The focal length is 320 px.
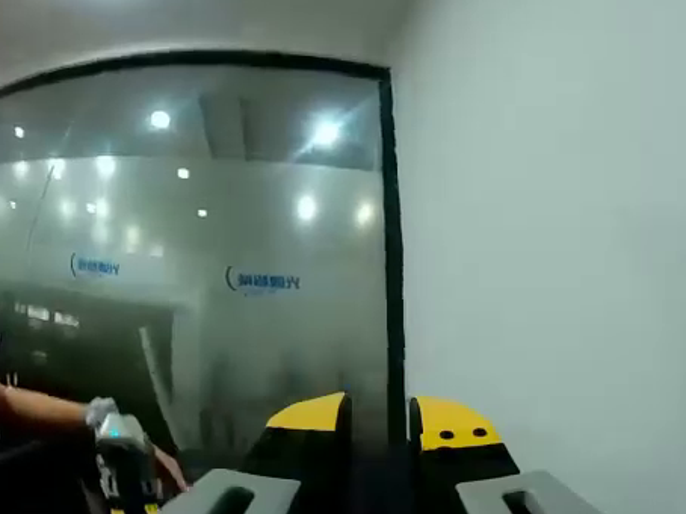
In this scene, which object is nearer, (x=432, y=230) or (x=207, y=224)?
(x=432, y=230)

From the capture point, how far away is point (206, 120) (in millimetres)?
1106

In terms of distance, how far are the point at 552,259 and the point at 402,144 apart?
83.0cm

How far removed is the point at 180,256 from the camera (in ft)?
3.197

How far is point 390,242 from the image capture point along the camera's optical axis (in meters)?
1.127

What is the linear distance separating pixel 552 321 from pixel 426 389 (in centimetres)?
50.4

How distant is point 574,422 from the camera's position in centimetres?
34.3

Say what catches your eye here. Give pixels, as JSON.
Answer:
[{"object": "glass partition", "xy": [206, 266]}]

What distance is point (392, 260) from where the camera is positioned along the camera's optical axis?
3.644 ft

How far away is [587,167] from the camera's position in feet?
1.177

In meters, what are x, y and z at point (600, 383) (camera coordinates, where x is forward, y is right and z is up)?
(0.312, 0.351, -0.182)

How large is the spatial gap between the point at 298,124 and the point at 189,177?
0.468 m

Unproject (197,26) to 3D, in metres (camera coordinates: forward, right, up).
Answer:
(1.053, -0.698, 1.014)

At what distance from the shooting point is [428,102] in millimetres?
921

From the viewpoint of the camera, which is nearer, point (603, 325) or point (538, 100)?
point (603, 325)

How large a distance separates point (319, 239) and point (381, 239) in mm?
224

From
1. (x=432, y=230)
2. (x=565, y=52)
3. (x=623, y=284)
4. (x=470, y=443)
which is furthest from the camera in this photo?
(x=432, y=230)

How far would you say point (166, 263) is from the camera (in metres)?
0.958
